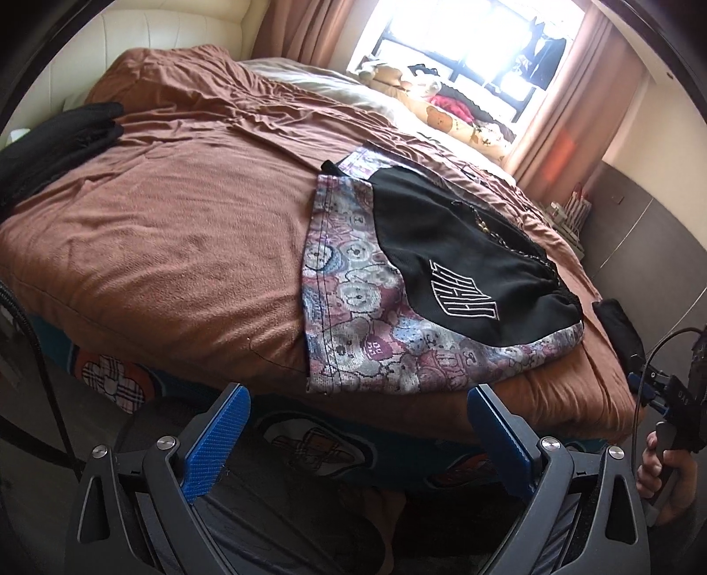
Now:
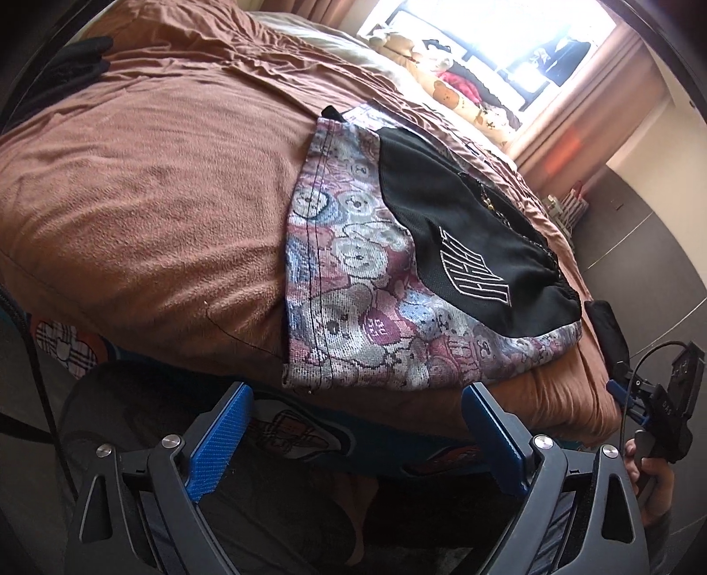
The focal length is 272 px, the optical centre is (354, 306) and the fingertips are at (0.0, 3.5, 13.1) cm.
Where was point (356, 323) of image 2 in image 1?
[358, 346]
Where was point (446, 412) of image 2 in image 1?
[441, 415]
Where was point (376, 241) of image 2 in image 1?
[372, 282]
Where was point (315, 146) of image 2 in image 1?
[318, 204]
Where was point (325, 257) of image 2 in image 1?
[332, 299]
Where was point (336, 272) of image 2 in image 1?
[341, 310]
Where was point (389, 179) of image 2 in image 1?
[383, 224]
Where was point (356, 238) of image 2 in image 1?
[356, 281]
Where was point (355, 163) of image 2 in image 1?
[352, 214]
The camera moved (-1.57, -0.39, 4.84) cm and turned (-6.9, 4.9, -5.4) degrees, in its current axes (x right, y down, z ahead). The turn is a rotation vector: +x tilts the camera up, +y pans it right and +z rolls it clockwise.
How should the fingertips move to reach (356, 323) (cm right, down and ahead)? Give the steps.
Match in image 1: (358, 346)
Lens distortion: small
With the camera's turn undone = (358, 346) rotated by (6.9, -4.9, 5.4) degrees = (333, 312)
Disparity in x = 333 - 356 = -23 px
Pixels from centre = 333 - 354 = -21 px
Depth = (focal length × move right - pixels from centre × move ahead) / disparity = (272 × (-1.57) - (-21) × 4.84) / (-23) = (-427.04 - (-101.64)) / (-23) = -325.4 / (-23) = 14.1 cm
Right of the camera = (x - centre x) × depth / focal length = (356 - 354) × 14.1 / 272 = 0.1 cm
Down from the camera = (y - centre y) × depth / focal length = (323 - 306) × 14.1 / 272 = 0.9 cm
From the fingertips = (right, down, depth) - fingertips = (0.1, 0.9, 14.1) - (0.0, 3.5, 13.1) = (0.1, -2.6, 1.0) cm
Between the fingers? no
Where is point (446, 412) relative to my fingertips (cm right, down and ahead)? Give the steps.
Match in image 1: (441, 415)
Lens distortion: small
With the camera's turn undone = (441, 415) rotated by (6.9, -4.9, 5.4) degrees = (405, 383)
Disparity in x = 405 - 446 = -41 px
Pixels from centre = 405 - 354 = 51 px
Depth = (focal length × move right - pixels from centre × move ahead) / disparity = (272 × (-1.57) - 51 × 4.84) / (-41) = (-427.04 - 246.84) / (-41) = -673.88 / (-41) = 16.4 cm
Right of the camera ≈ 6.1 cm
Down from the camera ≈ 7.1 cm
From the fingertips = (right, down, depth) - fingertips = (6.1, 7.1, 16.4) - (0.0, 3.5, 13.1) = (6.1, 3.6, 3.3) cm
Between the fingers? no
